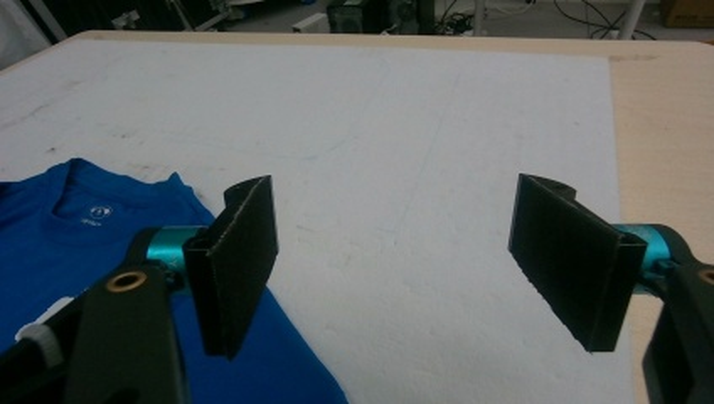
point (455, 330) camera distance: 17.9 centimeters
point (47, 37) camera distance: 149.8 centimeters
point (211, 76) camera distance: 43.1 centimeters
